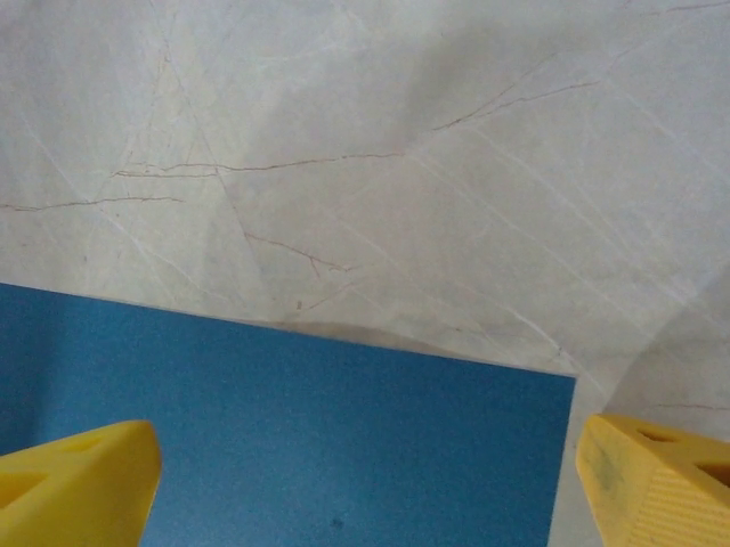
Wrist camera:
Check if point <648, 137> is closer to camera than point <165, 299>.
=> yes
How far does the camera sit from the sheet @ <319, 445> in m?
=> 0.110 m
For this image, determine the depth of point <432, 434>. Use m.
=> 0.102 m
Depth to point <264, 133>, please. Use m.
=> 0.104 m
distance from camera to point <229, 250> in m?
=> 0.110 m
How far from the sheet @ <319, 445> is point <648, 137> in m?
=> 0.098 m
Find the distance between point <454, 188> and the camera. Use m.
=> 0.095 m
